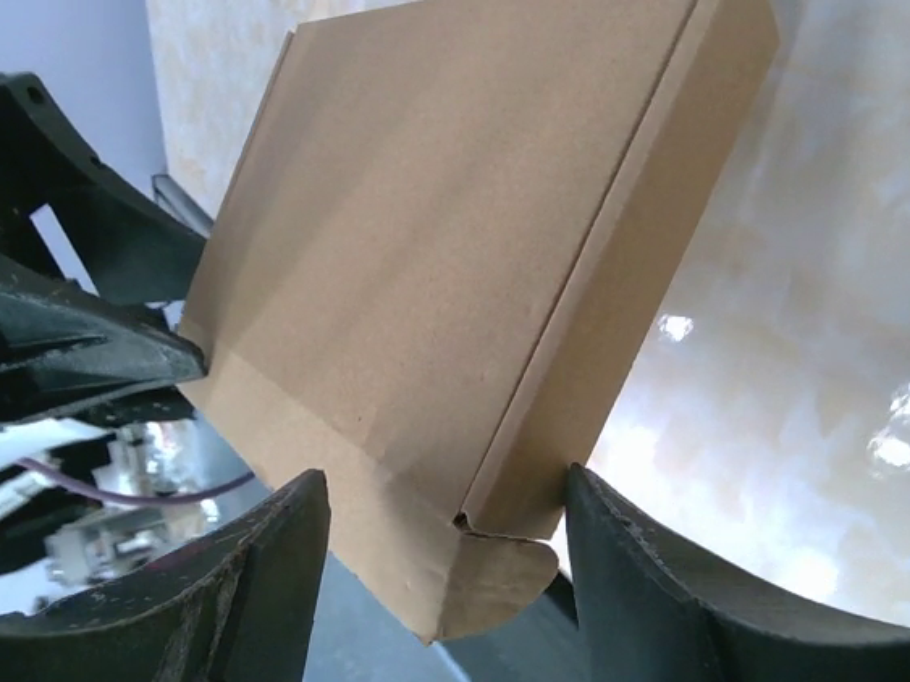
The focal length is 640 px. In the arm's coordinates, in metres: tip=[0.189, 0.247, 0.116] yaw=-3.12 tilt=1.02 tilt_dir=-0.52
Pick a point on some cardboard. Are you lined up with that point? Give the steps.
Cardboard: pixel (467, 194)
Going straight down, the gripper lands at: (446, 479)
Error right in the picture ~ -0.027 m, after correcting for the viewing angle (in raw pixels, the point is right of the landing spot)
Error up in the picture ~ 0.060 m
Picture right, in the arm's axes = (cos(yaw), sin(yaw)) = (cos(-3.12), sin(-3.12)) = (-1.000, -0.022)
Picture up, in the arm's axes = (-sin(yaw), cos(yaw)) = (0.022, -1.000)
Move = error right * picture right + error up * picture up = -0.027 * (-1.000, -0.022) + 0.060 * (0.022, -1.000) = (0.028, -0.059) m
Target = tip + move = (0.189, 0.247) + (0.028, -0.059) = (0.217, 0.188) m
Length of the move = sqrt(0.028**2 + (-0.059)**2) = 0.065 m
Lined up (within 0.02 m)? 0.065 >= 0.02, so no
